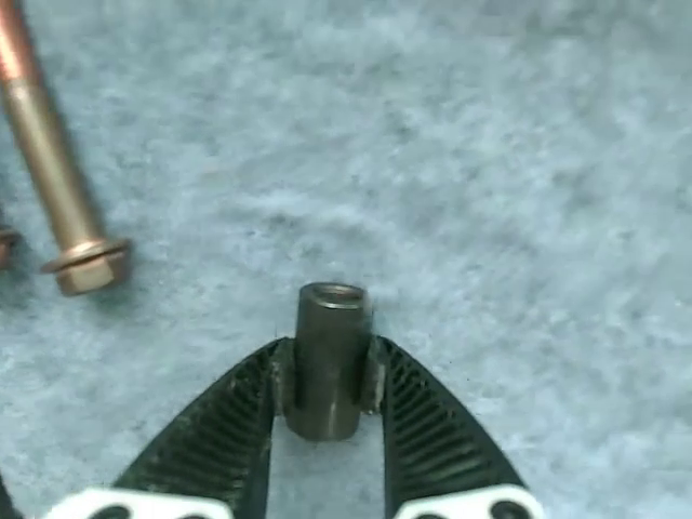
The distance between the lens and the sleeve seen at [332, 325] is 11 centimetres.
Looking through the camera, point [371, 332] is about 12 centimetres away.
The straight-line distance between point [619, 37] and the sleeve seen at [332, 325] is 9 centimetres.
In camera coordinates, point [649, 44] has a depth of 10 centimetres.
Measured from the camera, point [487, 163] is 11 centimetres away.
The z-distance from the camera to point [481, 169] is 11 centimetres.
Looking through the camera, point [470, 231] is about 11 centimetres away.
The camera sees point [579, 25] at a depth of 10 centimetres.
